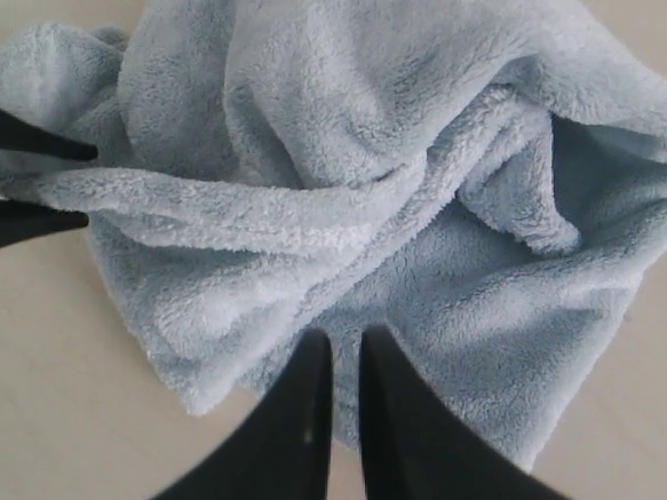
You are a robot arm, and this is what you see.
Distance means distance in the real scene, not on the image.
How far is it from point 546,89 over to point 42,341? No need to be exact.
=> about 0.26 m
How far is it from point 315,4 over to point 26,251? No need to be exact.
=> about 0.21 m
How far is it from point 578,26 over to point 103,89? No need to be exact.
=> about 0.22 m
Tell me if point 578,26 is nearer to the camera than 0.1 m. Return a boolean.
=> false
how far behind point 315,4, depth-wise, is point 103,89? No need to be exact.
=> about 0.08 m
Is point 546,89 in front of point 26,251, as seen from the camera? Return a boolean.
=> true
So how far away from us is point 87,161 in this picture? No need to be exact.
=> about 0.27 m
